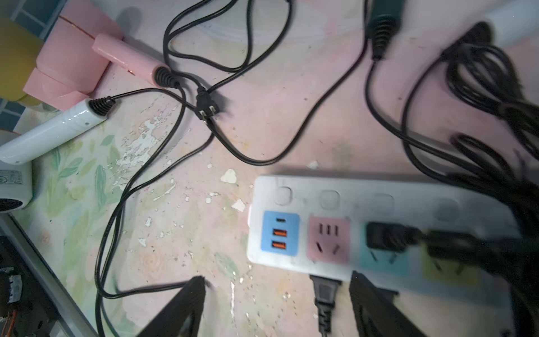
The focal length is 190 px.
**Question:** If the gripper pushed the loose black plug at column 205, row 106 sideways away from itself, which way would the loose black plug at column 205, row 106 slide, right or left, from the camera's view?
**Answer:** Left.

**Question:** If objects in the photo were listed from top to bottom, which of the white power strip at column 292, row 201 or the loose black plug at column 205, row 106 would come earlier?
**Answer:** The loose black plug.

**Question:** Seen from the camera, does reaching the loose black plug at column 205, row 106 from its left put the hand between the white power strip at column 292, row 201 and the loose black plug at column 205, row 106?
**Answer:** No.

